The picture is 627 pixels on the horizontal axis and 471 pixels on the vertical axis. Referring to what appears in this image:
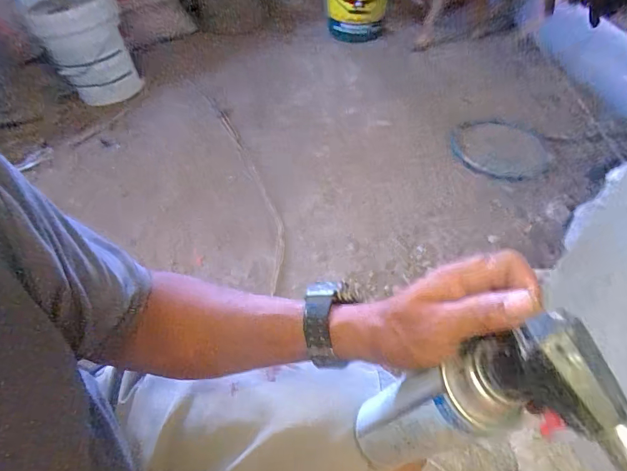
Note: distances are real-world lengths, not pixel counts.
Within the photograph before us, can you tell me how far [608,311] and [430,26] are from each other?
161.0cm

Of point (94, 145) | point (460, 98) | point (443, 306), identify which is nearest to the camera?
point (443, 306)

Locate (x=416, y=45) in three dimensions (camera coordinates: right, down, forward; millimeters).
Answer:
(442, -814, 1723)

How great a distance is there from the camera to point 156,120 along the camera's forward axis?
1565mm

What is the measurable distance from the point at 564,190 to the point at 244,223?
880 mm

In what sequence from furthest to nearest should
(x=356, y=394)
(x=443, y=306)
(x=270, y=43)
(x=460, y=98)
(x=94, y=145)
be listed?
(x=270, y=43)
(x=460, y=98)
(x=94, y=145)
(x=356, y=394)
(x=443, y=306)

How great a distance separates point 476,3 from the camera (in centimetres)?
157.6

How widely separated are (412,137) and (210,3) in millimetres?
1273

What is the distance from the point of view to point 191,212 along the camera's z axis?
112.9 centimetres

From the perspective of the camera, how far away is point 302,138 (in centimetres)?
136.5

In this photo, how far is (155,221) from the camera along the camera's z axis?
3.658 ft

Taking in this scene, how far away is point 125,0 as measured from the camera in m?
1.84

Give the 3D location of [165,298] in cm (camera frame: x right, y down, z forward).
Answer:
(-13.1, 5.6, 36.0)

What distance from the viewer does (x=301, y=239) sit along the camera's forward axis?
3.349 ft

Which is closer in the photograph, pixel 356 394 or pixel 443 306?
pixel 443 306

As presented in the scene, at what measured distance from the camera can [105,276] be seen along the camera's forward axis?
1.079 feet

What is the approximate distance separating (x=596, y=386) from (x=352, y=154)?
1.09 metres

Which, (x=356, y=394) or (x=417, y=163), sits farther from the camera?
(x=417, y=163)

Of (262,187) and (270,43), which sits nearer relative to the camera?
(262,187)

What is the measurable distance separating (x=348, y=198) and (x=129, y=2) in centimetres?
153.4

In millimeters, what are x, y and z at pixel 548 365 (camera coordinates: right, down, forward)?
(131, 72, 221)

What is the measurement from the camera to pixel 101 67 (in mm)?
1499

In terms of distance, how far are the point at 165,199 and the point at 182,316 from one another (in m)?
0.91
